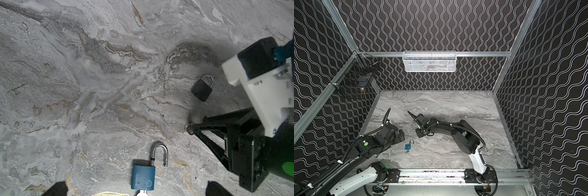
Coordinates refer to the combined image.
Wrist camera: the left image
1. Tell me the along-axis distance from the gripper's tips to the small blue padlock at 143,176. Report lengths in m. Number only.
0.102
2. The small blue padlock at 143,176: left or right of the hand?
right
